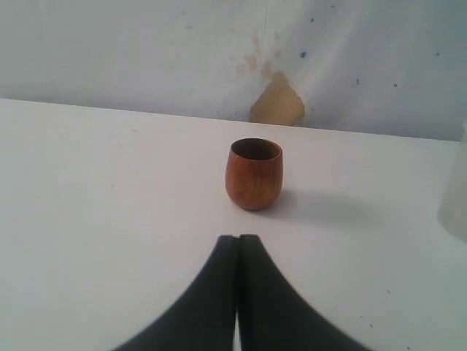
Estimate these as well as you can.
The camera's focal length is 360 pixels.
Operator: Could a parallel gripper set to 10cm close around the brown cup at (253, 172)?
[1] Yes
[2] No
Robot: 1
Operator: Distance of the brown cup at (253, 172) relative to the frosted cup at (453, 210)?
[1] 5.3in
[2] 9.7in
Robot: 2
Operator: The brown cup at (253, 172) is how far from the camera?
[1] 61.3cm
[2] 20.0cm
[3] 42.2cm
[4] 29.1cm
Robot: 3
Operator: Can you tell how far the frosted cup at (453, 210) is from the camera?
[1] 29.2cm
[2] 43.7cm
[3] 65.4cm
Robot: 2
